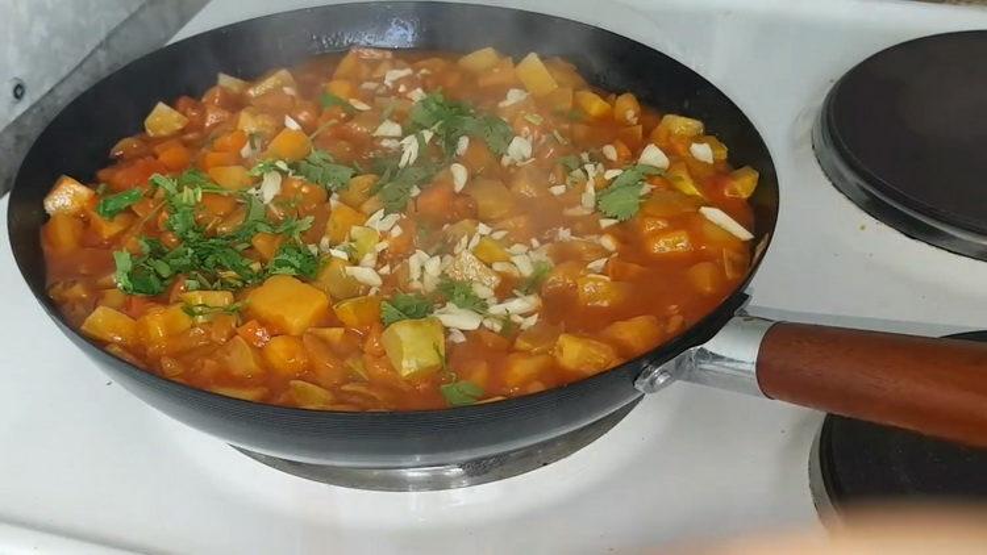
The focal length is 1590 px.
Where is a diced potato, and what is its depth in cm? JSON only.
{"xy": [287, 304], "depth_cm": 55.7}
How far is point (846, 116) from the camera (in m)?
0.66
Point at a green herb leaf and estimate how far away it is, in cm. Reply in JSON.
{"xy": [624, 192], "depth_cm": 60.8}
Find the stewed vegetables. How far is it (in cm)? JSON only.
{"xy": [400, 232], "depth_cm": 59.4}
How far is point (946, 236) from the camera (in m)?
0.62
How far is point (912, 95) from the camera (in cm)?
67.5
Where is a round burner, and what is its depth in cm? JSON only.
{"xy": [450, 470], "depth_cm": 54.9}
